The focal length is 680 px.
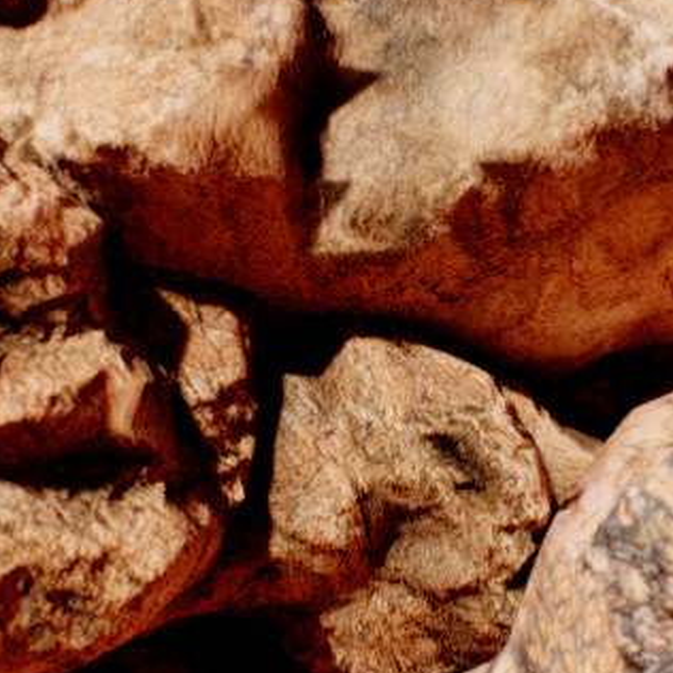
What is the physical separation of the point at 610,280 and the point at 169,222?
5.10 metres

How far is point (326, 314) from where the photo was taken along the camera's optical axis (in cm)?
899

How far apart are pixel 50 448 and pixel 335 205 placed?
3774 mm

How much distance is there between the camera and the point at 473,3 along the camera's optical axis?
6468 mm

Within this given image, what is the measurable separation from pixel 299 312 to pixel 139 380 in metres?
2.50

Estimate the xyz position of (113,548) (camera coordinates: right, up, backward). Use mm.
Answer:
(-2141, -2047, -7204)

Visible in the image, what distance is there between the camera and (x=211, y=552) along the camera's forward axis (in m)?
8.37

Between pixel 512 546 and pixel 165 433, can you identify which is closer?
pixel 165 433

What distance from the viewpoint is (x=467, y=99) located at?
21.7 ft

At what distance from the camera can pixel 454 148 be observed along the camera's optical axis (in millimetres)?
6786

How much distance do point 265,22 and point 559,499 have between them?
7.11 meters

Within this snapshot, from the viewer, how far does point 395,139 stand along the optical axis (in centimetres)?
719

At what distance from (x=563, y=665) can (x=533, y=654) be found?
527mm

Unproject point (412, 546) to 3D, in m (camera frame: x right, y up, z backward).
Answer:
(1.05, -2.71, -9.17)

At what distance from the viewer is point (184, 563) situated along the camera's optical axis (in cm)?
751

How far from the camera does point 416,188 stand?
713cm

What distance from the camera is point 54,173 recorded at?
273 inches

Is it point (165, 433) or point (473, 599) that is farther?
point (473, 599)

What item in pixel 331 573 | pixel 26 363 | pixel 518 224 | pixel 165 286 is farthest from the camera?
pixel 331 573

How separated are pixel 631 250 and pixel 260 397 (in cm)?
487

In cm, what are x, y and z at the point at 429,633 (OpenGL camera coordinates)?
(135, -410, -983)

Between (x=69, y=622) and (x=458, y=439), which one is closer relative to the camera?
(x=69, y=622)

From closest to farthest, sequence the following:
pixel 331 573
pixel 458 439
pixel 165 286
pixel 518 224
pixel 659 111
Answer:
pixel 659 111
pixel 518 224
pixel 165 286
pixel 458 439
pixel 331 573
